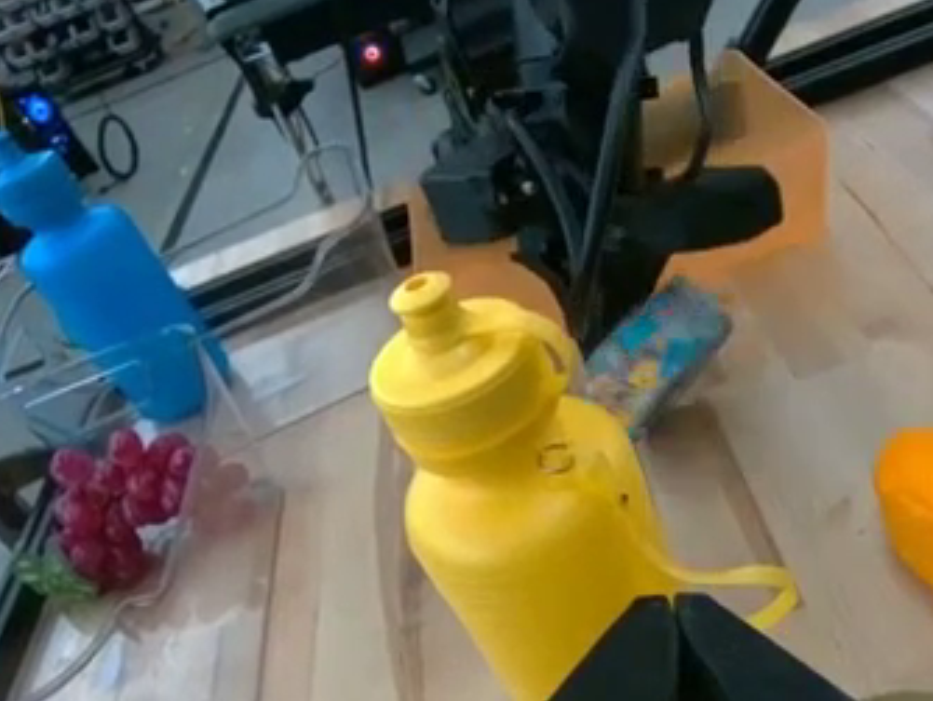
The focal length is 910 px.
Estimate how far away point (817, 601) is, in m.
0.362
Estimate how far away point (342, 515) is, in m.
0.502
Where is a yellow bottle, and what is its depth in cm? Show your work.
Location: (532, 518)
Endpoints: (438, 590), (619, 424)
Span in the image = √((619 − 438)² + (590 − 424)²) = 246 px
Actual span ≈ 7.1 cm
Distance from the camera = focal length × actual span / span in the image = 910 × 7.1 / 246 = 26.3 cm
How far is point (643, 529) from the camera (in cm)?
26.1
